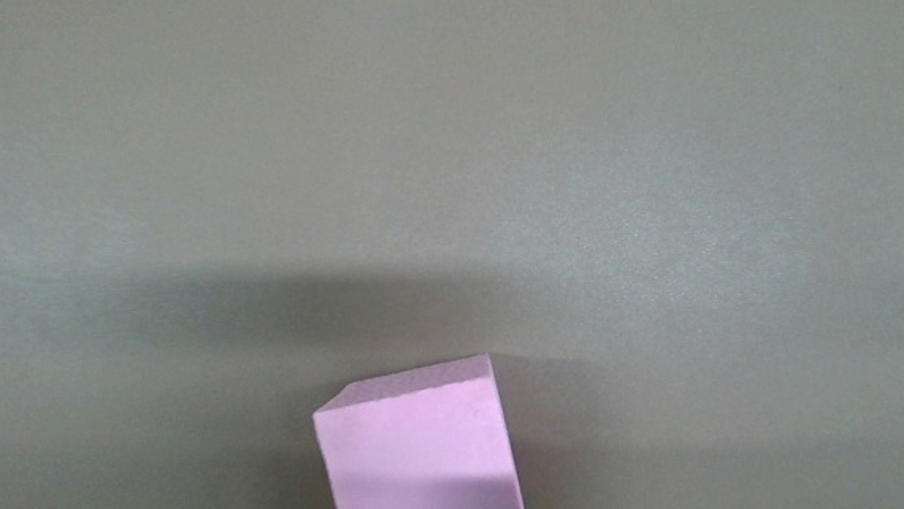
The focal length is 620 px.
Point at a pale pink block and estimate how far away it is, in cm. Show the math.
Location: (413, 441)
Opposite edges: (333, 495), (511, 456)
Apparent size = sqrt((511 - 333)**2 + (495 - 456)**2) = 182 px
Actual size ~ 6.0 cm
Distance from the camera = focal length * actual size / apparent size = 620 * 6.0 / 182 = 20.4 cm
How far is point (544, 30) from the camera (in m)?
0.248
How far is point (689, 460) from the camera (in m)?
0.259
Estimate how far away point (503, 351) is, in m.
0.256
